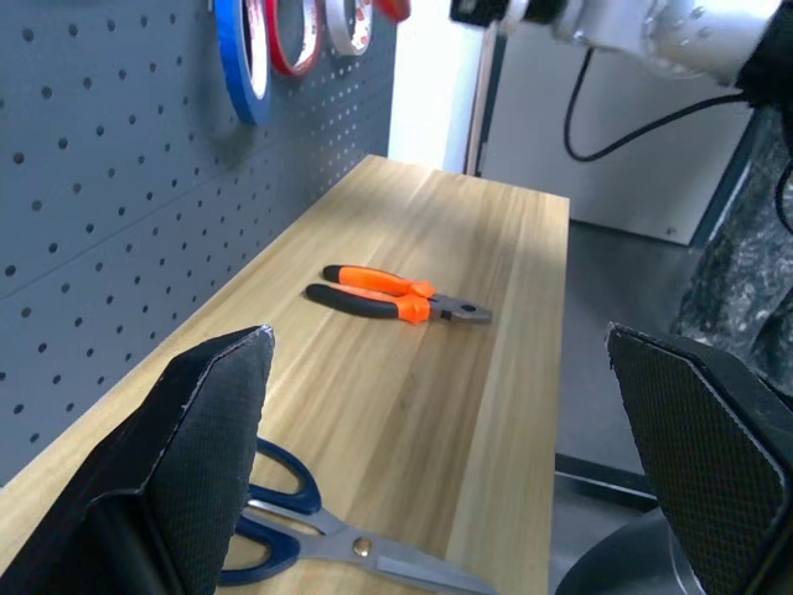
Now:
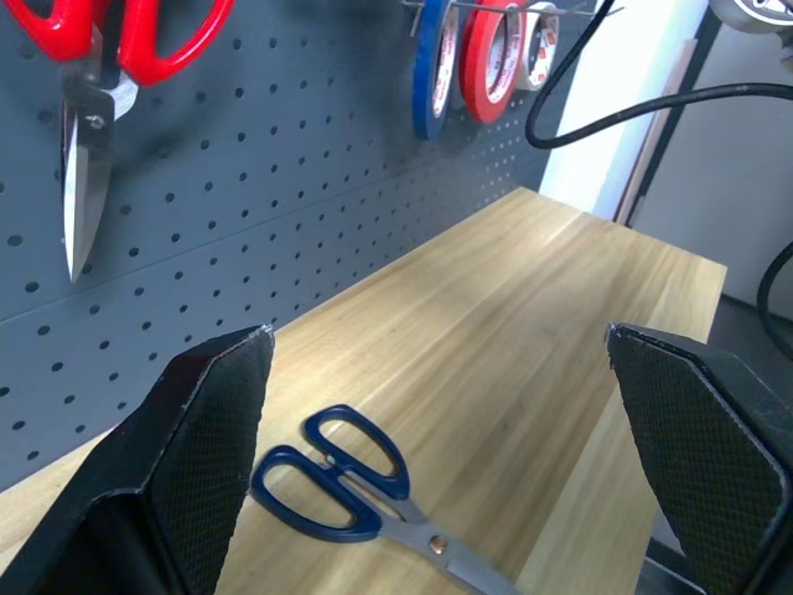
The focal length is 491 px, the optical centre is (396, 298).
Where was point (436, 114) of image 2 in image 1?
[259, 95]
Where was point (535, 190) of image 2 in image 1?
[384, 155]
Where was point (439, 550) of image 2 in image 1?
[364, 552]
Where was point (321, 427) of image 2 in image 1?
hidden
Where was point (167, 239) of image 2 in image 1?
out of view
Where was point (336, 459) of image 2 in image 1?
hidden
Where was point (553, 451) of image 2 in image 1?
[453, 415]
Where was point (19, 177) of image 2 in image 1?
out of view
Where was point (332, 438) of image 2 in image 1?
hidden
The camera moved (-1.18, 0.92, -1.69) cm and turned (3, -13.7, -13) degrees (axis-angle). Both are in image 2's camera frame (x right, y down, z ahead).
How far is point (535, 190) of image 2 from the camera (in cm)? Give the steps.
In image 1: (384, 155)
Lens distortion: small
Without the rotation = (384, 155) rotated by (-3, 13.7, 13) degrees = (532, 193)
Shift in x = 532 − 535 = -3 px, too small to triangulate
Estimated depth ≈ 85.0 cm
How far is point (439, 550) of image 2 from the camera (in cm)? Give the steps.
In image 1: (364, 552)
Lens distortion: small
Without the rotation = (364, 552) rotated by (-3, 13.7, 13) degrees = (421, 584)
Shift in y = 584 − 550 = 34 px
Pixels from centre = 584 − 298 = 286 px
Depth = (focal length × move down − pixels from centre × move ahead) ÷ shift = (491 × 0.92 − 286 × (-1.69)) ÷ 34 = (451.72 − (-483.34)) ÷ 34 = 935.06 ÷ 34 = 27.5 cm
